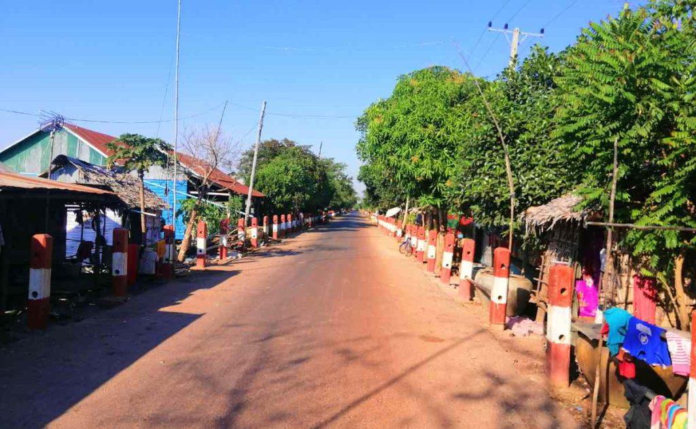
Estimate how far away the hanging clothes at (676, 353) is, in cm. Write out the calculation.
Edges: (676, 332), (685, 376)
Real size ≈ 38.9 cm
Size in pixels = √((685 - 676)² + (376 - 332)²) = 45 px
Focal length ≈ 510 px
Depth = focal length × real size / size in pixels = 510 × 38.9 / 45 = 440.9 cm
